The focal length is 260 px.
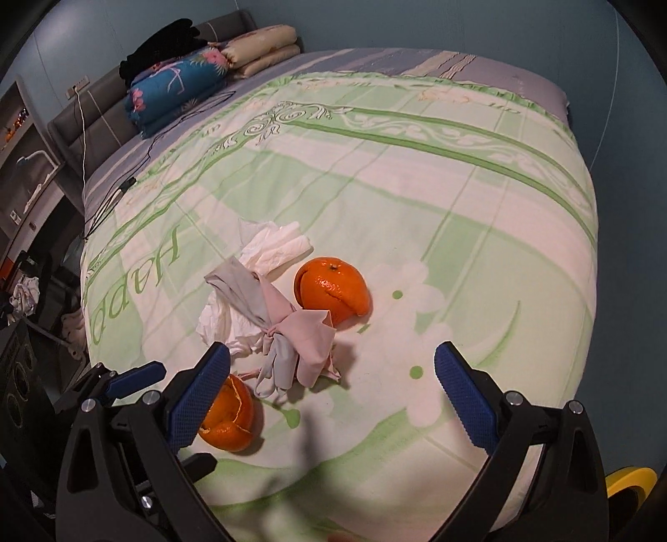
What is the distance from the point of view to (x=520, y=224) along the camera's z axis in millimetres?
192

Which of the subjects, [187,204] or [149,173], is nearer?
[187,204]

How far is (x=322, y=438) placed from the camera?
0.478 feet

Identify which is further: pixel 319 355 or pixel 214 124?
pixel 214 124

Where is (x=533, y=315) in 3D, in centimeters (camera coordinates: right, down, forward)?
(15.2, 3.4, 14.9)

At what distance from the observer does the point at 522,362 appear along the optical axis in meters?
0.135

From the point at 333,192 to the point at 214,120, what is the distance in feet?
1.994

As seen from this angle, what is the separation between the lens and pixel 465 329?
162 millimetres

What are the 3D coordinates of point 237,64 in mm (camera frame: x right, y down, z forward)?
(-592, -1269, 1110)

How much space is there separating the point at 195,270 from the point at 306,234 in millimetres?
140

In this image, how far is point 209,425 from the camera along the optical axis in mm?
141

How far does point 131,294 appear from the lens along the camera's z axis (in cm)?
27.9

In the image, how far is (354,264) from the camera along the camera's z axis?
9.03 inches

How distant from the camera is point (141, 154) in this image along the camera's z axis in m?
0.872

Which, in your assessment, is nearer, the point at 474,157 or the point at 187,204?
the point at 474,157

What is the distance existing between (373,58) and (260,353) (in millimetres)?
1306

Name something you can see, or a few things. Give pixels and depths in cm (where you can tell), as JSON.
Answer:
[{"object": "round peel", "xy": [332, 292], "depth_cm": 18.0}, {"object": "cloth", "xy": [292, 334], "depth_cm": 16.2}, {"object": "yellow-rimmed bin", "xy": [630, 480]}, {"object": "black cable", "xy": [138, 167]}]

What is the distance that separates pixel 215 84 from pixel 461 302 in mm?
1656
